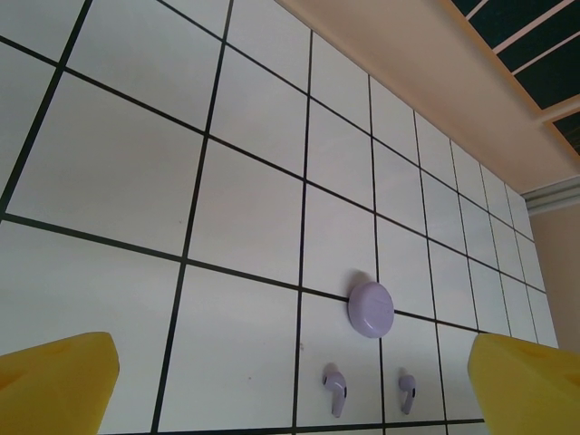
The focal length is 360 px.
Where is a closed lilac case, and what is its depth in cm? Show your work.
Location: (371, 309)
Edges: (371, 282), (371, 337)
Size in the image = 337 - 282 = 55 px
Actual size: about 4.7 cm
Distance from the camera = focal length * actual size / size in the image = 360 * 4.7 / 55 = 30.8 cm
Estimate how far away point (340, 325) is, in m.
0.305
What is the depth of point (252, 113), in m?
0.311
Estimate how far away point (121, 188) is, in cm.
22.2
